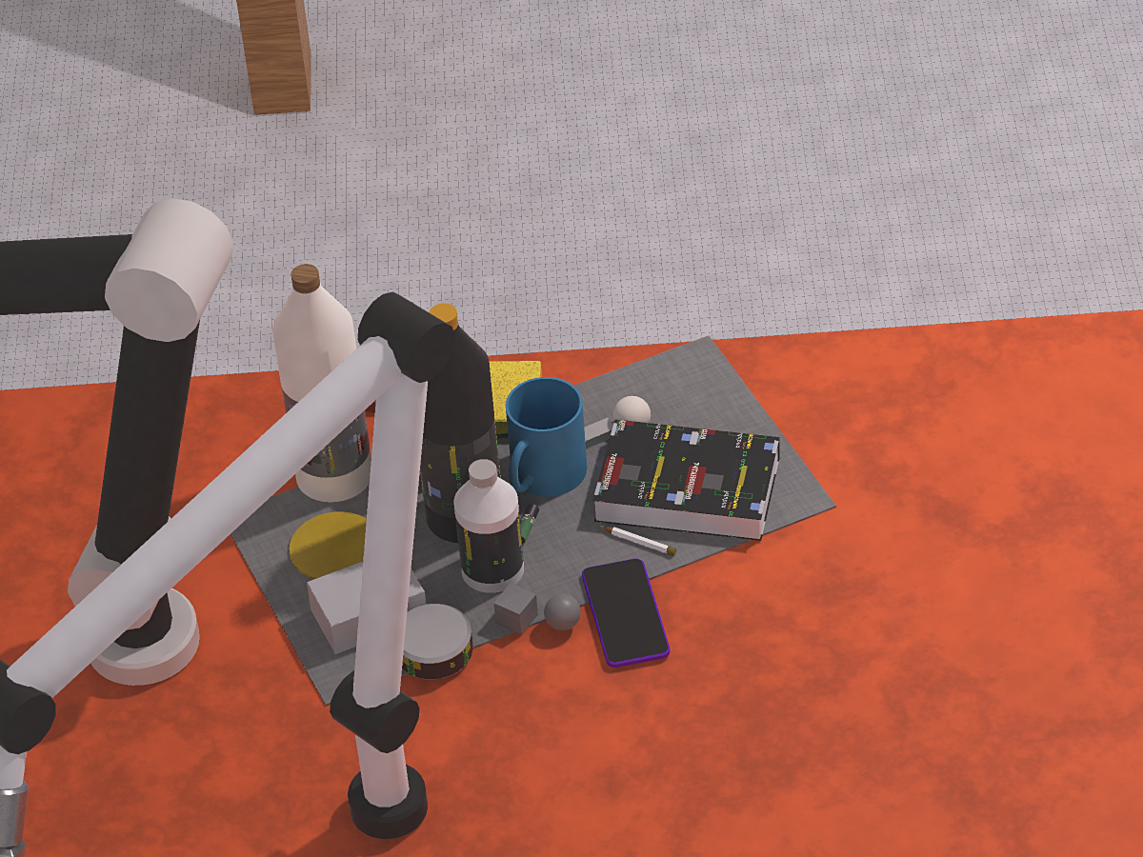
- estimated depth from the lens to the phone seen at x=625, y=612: 3.56 metres
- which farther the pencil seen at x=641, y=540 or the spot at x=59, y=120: the spot at x=59, y=120
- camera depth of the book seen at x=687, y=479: 3.66 metres
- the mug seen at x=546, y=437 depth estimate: 3.63 metres
